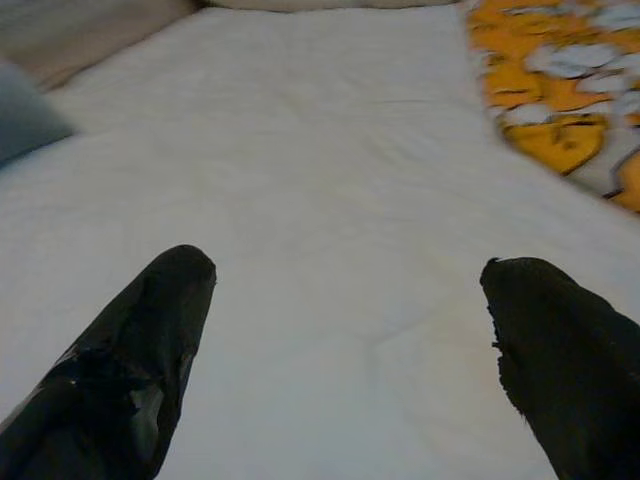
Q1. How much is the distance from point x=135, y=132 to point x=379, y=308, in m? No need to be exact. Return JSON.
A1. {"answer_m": 0.46}

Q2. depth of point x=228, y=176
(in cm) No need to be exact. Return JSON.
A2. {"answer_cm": 49}

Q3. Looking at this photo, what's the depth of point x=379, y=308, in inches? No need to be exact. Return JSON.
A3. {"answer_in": 13}

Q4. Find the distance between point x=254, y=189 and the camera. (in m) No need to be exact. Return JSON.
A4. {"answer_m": 0.46}

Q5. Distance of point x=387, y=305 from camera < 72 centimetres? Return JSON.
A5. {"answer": true}

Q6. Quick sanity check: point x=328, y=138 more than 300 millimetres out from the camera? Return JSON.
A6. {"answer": true}

